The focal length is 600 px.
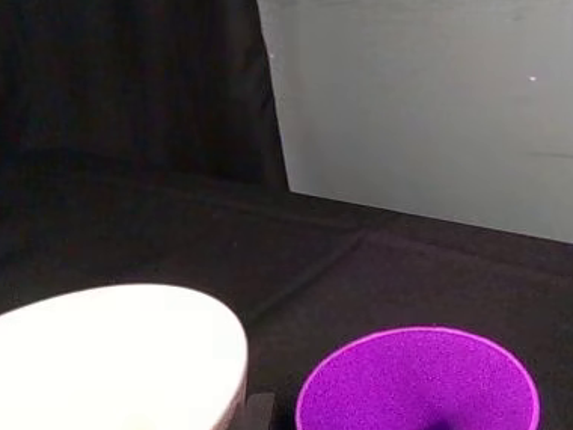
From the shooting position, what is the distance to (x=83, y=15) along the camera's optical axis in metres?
0.828

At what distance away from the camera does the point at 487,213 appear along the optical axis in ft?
2.474

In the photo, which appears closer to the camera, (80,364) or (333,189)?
(80,364)

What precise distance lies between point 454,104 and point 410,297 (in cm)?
43.7

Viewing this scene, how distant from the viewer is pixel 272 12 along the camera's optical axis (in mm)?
870

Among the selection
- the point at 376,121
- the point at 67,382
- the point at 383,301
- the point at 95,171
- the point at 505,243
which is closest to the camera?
the point at 67,382

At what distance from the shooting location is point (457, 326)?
32.2 centimetres

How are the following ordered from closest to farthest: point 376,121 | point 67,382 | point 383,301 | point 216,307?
point 216,307 < point 67,382 < point 383,301 < point 376,121

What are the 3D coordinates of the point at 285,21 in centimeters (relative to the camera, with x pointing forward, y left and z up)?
(85.9, 0.0, 28.1)

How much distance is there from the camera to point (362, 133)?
84.5 cm

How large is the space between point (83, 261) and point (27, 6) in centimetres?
48.1

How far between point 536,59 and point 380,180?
0.294 meters

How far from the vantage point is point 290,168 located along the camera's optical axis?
97.9cm

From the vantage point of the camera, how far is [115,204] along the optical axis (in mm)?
591

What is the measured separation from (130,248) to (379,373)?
360 millimetres

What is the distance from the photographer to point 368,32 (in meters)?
0.768

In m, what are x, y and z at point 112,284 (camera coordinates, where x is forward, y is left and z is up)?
(0.439, 0.122, -0.049)

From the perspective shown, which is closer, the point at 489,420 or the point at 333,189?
the point at 489,420

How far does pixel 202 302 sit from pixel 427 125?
0.586 metres

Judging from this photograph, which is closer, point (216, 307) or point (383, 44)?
point (216, 307)

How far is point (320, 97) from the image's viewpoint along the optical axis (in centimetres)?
87.1

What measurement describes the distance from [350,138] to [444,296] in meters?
0.541

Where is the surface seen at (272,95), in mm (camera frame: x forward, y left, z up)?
(848, 19, 170)
